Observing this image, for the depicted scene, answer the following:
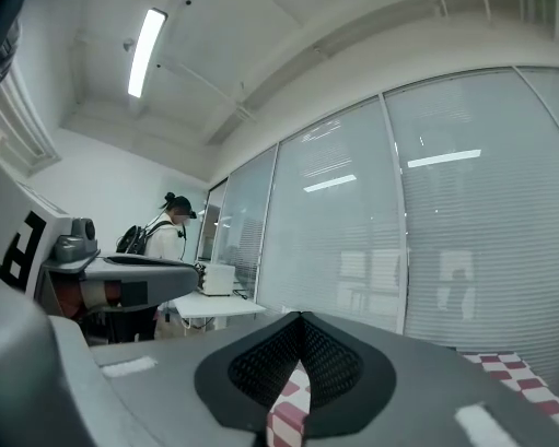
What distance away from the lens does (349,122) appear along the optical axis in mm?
1022

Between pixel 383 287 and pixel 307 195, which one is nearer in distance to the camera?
pixel 383 287

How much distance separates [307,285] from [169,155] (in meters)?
3.067

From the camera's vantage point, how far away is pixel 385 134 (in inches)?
31.57

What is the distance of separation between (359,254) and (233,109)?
101.61 inches

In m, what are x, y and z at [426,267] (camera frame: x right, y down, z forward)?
(0.620, 0.183, 0.524)

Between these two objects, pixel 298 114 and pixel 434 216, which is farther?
pixel 298 114

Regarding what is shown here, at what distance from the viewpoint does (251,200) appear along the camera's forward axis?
65.39 inches

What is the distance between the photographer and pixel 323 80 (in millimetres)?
1364

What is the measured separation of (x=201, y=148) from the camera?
9.626 feet

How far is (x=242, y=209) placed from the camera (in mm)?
1752

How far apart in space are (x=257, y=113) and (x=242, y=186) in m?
1.252

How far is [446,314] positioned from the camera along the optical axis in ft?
1.326

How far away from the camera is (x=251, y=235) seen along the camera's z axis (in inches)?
59.26

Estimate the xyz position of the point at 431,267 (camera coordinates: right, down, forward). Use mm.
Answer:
(637, 181, 507)

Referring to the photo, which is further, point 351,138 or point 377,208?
point 351,138

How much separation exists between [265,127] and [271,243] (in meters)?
1.474

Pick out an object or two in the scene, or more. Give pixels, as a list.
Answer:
- checked cloth [284,422]
